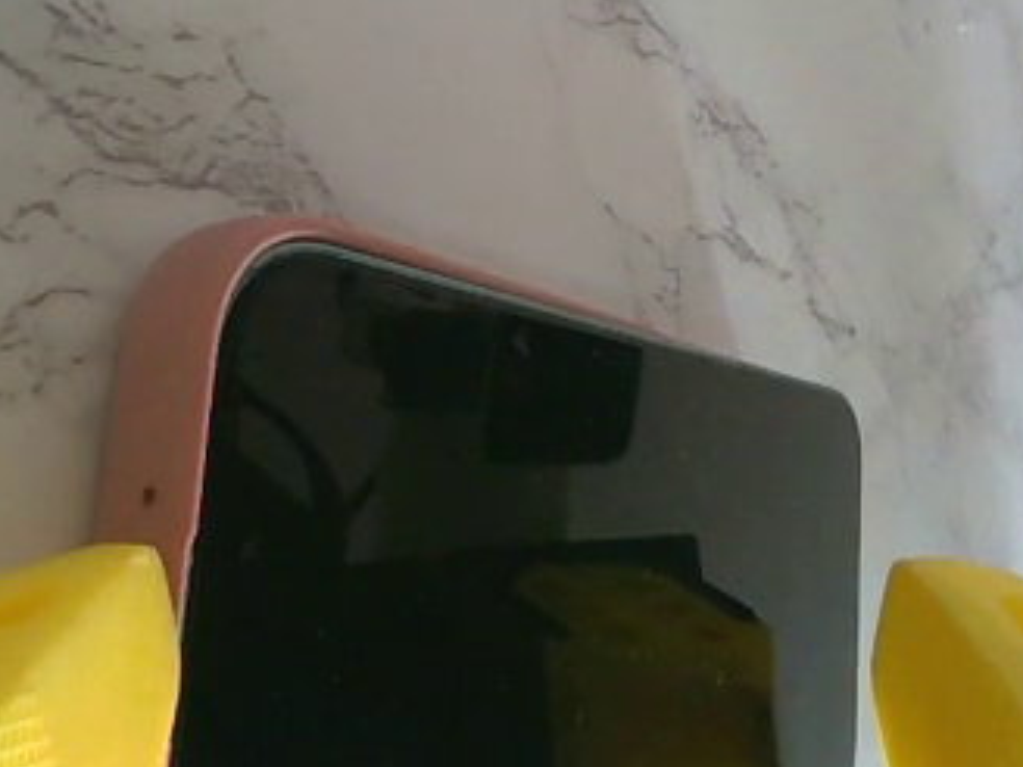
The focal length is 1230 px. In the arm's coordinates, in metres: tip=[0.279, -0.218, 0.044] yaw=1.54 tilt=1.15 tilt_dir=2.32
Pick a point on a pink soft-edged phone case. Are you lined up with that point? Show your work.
Pink soft-edged phone case: at (154, 400)
Spot straight below the gripper: (308, 597)
Gap right in the image ≈ -0.013 m
Gap up in the image ≈ 0.017 m
Image right, in the arm's axes = (cos(yaw), sin(yaw)) = (cos(1.54), sin(1.54)) = (0.031, 1.000)
Image up, in the arm's axes = (-sin(yaw), cos(yaw)) = (-1.000, 0.031)
Move = gap right · image right + gap up · image up = -0.013 · (0.031, 1.000) + 0.017 · (-1.000, 0.031) = (-0.017, -0.012) m
Goal = tip + move = (0.279, -0.218) + (-0.017, -0.012) = (0.262, -0.230) m
Distance to move = √((-0.017)² + (-0.012)²) = 0.021 m
Lined up (within 0.02 m)? 0.021 ≥ 0.02, so no
